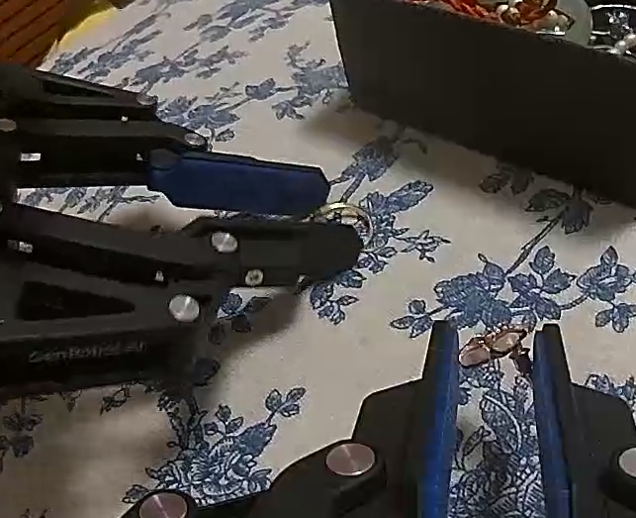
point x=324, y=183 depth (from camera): 206 mm
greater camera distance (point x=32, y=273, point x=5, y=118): point x=5, y=118
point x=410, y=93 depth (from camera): 215 mm
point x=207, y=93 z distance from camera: 288 mm
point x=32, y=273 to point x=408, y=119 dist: 155 mm
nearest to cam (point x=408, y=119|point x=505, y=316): point x=505, y=316
